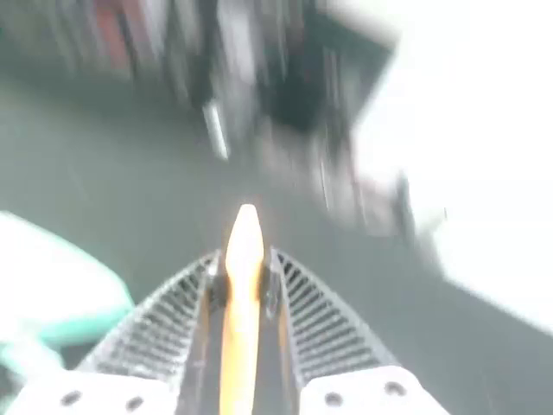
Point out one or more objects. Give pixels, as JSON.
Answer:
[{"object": "orange pen", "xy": [244, 238]}, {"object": "pouch", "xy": [52, 286]}]

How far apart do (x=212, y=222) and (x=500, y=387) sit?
340 mm

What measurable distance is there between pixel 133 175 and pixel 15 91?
17.9cm

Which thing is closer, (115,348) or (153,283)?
(115,348)

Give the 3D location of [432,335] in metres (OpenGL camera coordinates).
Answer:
(0.158, -0.135, -0.413)

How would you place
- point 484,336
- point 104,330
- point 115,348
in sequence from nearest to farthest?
point 115,348 < point 104,330 < point 484,336

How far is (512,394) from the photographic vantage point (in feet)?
1.28

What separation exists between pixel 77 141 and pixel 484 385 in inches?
19.63

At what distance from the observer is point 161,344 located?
0.09 metres

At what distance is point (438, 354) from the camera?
0.40 metres

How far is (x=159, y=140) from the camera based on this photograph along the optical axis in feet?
1.55

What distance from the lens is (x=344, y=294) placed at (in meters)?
0.41

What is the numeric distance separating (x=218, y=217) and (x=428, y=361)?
0.26 meters

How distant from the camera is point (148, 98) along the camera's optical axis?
51.1 cm

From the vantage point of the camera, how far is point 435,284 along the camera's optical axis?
1.517 ft

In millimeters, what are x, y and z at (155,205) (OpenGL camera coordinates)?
(-134, 3, -414)

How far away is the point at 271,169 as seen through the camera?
1.651 feet
